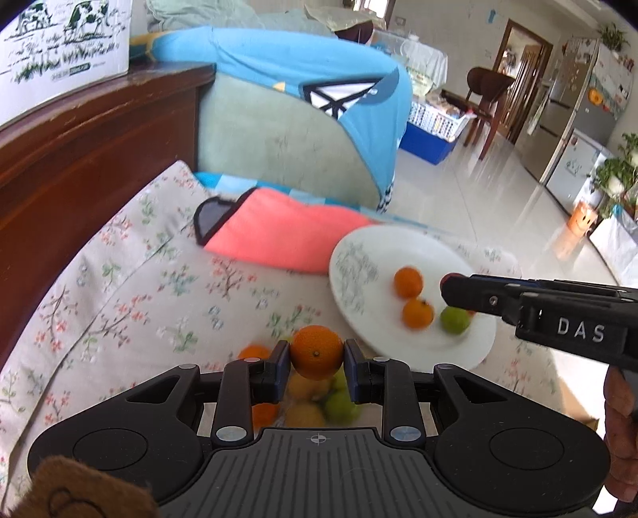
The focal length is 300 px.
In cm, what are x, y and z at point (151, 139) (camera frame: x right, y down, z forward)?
(-21.2, -17.2, 30.4)

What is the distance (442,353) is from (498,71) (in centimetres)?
497.8

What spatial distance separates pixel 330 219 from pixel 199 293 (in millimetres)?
178

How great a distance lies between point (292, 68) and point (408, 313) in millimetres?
348

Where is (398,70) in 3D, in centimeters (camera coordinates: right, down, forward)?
(10.7, -27.9, 32.5)

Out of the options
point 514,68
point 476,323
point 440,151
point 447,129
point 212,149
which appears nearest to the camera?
point 476,323

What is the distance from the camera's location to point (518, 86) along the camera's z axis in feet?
10.43

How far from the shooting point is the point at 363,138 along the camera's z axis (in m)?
0.39

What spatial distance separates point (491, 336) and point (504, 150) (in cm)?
373.5

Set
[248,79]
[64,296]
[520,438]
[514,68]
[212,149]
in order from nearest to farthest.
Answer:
[520,438] < [64,296] < [248,79] < [212,149] < [514,68]

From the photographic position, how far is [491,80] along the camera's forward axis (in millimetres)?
1773

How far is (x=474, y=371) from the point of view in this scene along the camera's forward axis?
26.6 cm

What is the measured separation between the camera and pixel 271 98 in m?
0.37

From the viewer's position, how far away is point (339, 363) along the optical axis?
144mm

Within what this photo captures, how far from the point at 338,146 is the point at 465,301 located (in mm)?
331

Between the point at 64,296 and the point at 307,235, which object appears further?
the point at 307,235

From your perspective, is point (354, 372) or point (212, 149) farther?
point (212, 149)

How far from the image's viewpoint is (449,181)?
1.53 meters

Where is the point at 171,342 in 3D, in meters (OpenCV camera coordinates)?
(-0.125, 0.057, 0.226)

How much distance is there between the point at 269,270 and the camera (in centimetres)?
31.2

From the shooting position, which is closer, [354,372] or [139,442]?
[139,442]

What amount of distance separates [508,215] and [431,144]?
24.58 inches

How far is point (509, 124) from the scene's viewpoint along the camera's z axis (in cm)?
349.1
